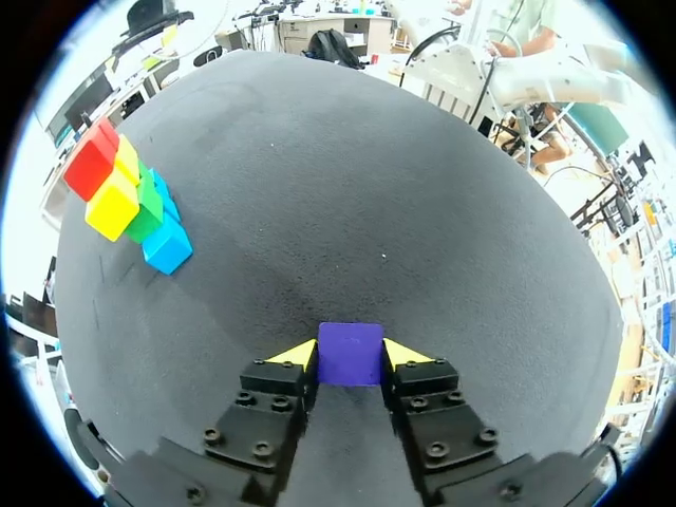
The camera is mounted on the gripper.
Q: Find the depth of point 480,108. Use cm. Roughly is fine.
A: 37 cm
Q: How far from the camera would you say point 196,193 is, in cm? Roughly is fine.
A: 17 cm
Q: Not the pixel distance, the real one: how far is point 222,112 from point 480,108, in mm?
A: 532 mm
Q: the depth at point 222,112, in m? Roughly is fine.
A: 0.23 m
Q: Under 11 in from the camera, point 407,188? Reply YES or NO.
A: YES
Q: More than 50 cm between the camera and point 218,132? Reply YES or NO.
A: NO
